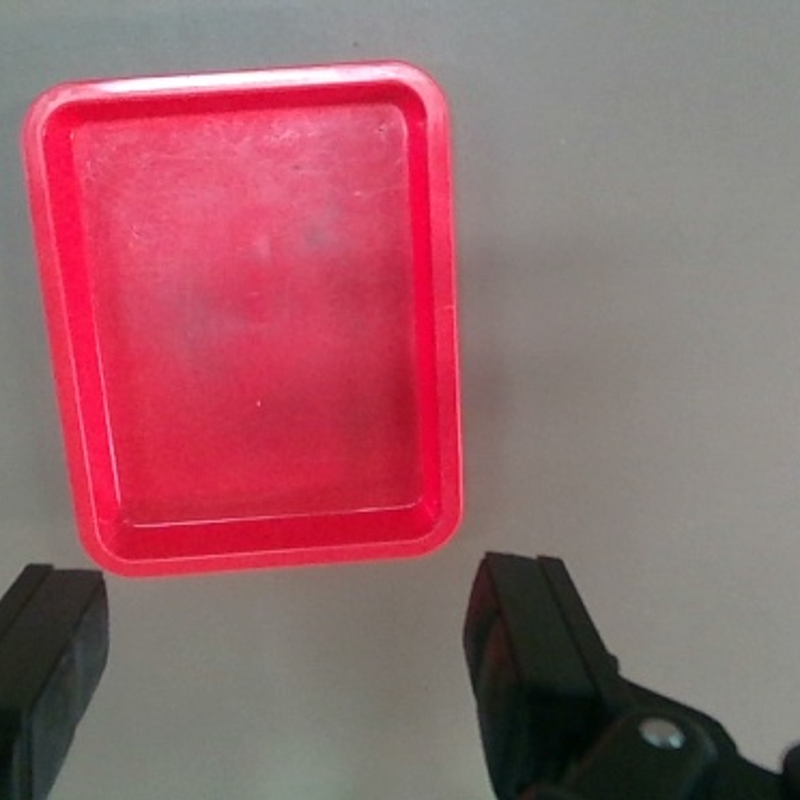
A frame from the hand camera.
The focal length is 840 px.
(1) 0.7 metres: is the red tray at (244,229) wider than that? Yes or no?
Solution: no
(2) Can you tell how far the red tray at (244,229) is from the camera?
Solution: 0.553 metres
